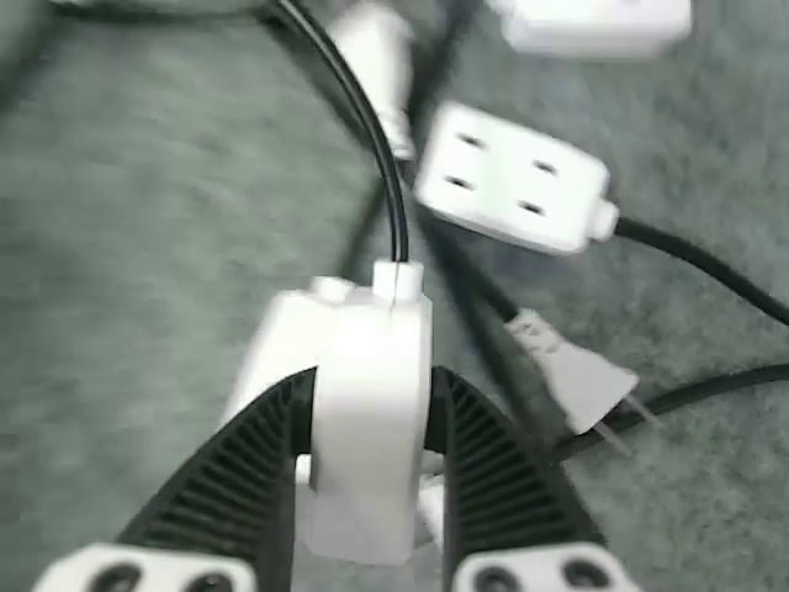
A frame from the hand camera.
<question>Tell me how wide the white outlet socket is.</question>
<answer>Roughly 32mm.</answer>
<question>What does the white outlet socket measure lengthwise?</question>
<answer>61mm end to end.</answer>
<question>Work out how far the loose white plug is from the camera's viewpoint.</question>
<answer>Around 170mm.</answer>
